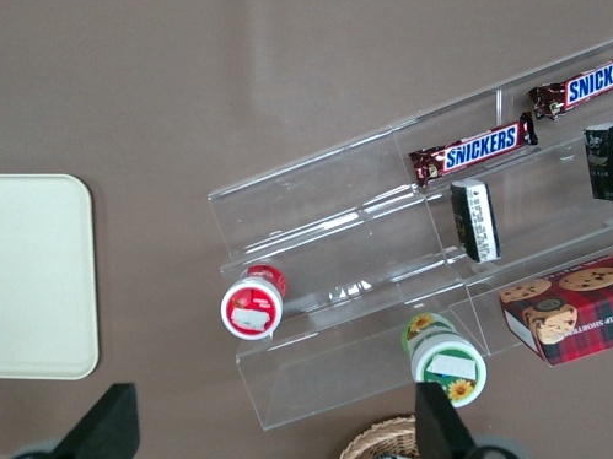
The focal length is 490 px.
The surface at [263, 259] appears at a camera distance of 0.571 m.
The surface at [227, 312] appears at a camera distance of 0.428 m.
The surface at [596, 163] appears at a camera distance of 0.446 m.
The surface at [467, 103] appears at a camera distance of 0.540 m.
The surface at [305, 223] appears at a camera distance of 0.568 m.
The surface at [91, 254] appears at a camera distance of 0.588 m.
